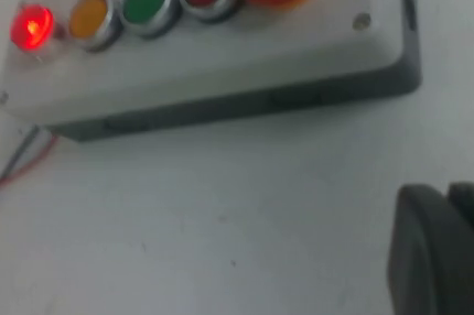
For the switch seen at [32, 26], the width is 2.4 centimetres.
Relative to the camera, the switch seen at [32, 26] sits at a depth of 33.3 centimetres.
